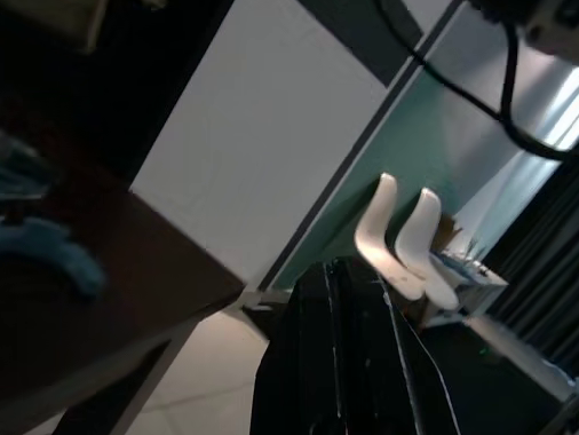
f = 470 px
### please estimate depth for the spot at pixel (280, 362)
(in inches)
Estimated at 3.0 in.

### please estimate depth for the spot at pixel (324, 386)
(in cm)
I'd say 6.9 cm.

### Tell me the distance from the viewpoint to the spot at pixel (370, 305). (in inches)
That's 3.2 in.

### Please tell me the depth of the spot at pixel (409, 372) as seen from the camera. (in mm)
Depth: 71 mm.

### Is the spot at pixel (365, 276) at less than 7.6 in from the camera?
yes

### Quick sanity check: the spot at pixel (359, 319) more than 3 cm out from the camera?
yes

